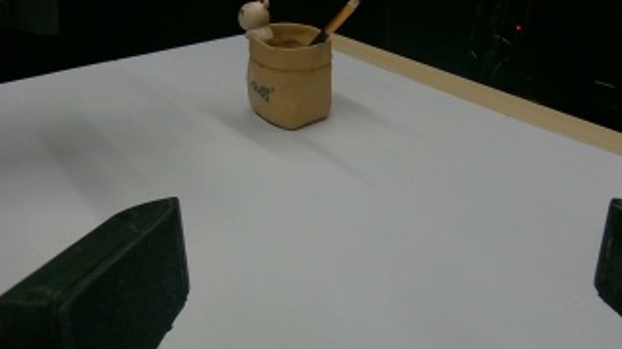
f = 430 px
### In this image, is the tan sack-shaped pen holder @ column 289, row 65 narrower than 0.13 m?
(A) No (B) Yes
B

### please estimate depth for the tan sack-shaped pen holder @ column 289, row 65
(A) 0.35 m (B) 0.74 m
A

